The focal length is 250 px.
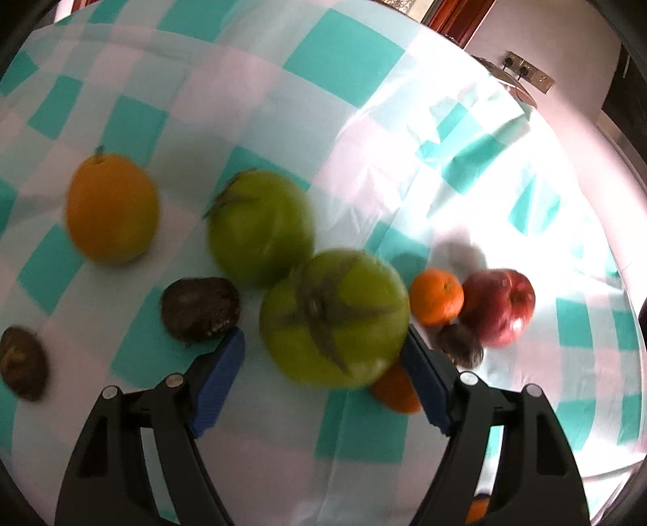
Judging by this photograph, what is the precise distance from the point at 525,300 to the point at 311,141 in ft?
0.594

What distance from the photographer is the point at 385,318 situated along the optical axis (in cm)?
9.0

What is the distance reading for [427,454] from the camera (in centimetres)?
9.6

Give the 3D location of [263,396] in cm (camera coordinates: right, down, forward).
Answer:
(-2.5, 5.4, 9.2)

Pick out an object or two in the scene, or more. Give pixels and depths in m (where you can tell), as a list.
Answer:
- wall socket (530, 73)
- small mandarin (437, 297): 0.138 m
- red apple (500, 306): 0.140 m
- green persimmon-like fruit (334, 318): 0.087 m

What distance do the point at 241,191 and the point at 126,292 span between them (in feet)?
0.240

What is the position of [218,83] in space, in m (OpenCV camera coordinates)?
(-0.053, -0.092, 0.092)

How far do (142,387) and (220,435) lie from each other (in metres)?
0.037

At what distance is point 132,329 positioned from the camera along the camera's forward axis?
0.271 feet

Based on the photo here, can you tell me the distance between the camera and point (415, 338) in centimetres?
9.8

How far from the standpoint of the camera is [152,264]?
102mm

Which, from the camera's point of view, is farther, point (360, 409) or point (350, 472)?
point (360, 409)

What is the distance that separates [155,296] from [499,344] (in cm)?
21.4

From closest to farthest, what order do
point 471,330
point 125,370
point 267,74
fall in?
point 125,370 → point 267,74 → point 471,330

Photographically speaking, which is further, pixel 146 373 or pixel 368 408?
pixel 368 408

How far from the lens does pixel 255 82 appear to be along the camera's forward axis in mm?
96

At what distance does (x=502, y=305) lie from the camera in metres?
0.140

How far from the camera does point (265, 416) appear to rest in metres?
0.087
